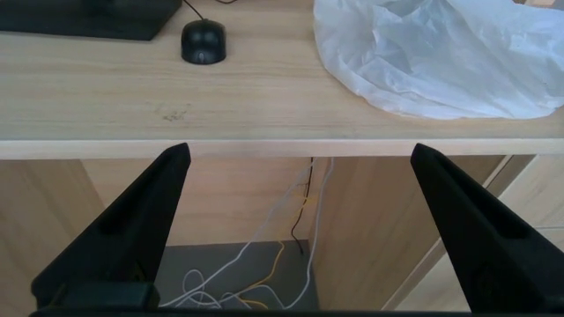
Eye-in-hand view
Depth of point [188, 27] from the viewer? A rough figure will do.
About 32 centimeters.
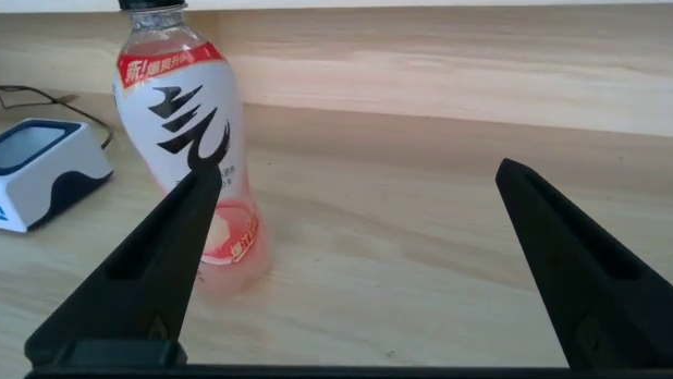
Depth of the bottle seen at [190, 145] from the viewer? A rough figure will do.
About 19 centimeters.
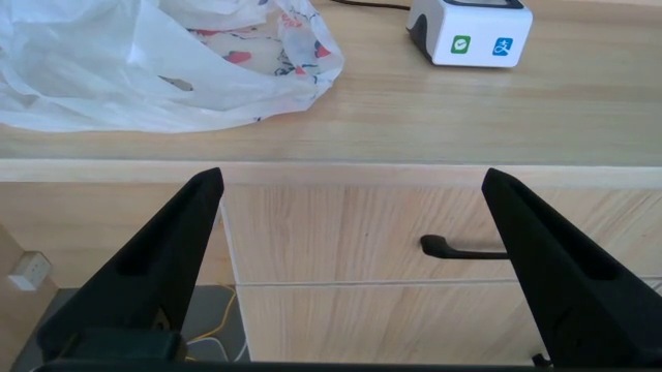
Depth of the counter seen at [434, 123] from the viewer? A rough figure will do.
About 26 centimeters.
